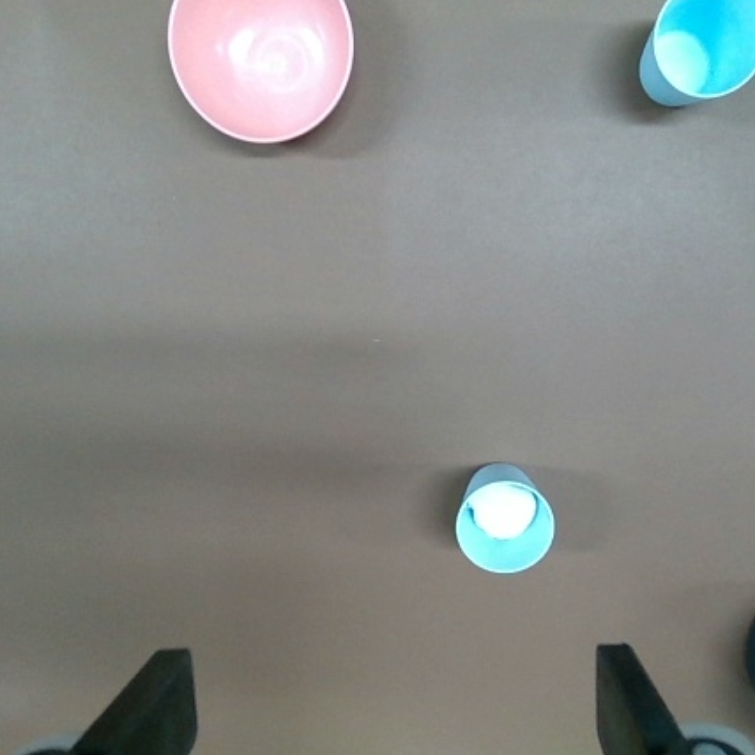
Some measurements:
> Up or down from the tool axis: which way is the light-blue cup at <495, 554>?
Move down.
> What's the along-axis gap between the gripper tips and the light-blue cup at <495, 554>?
About 0.390 m along the axis.
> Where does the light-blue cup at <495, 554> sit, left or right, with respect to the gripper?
Right for the light-blue cup at <495, 554>.
